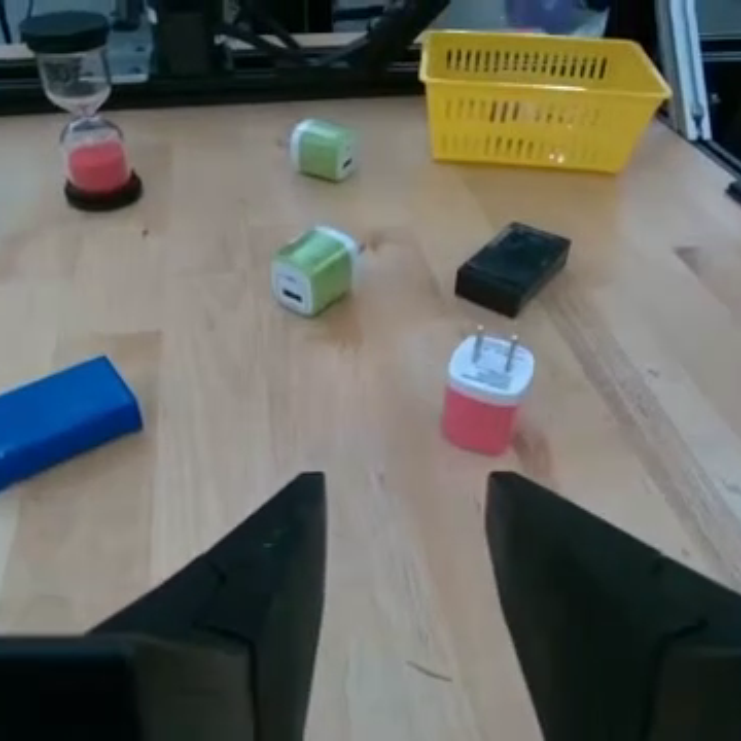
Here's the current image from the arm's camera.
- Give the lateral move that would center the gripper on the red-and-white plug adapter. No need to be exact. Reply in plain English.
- Roughly 42 millimeters to the right for the red-and-white plug adapter.
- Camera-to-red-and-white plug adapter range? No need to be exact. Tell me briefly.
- 242 millimeters from the camera.
